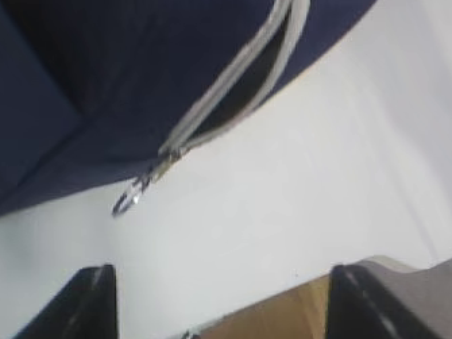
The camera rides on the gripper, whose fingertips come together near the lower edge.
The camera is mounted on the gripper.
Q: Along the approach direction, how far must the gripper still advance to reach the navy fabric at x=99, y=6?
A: 4.9 inches.
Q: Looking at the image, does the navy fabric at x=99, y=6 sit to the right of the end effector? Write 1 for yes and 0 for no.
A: 0
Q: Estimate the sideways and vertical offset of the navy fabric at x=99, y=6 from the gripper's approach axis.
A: Left 1.6 inches, up 1.5 inches.
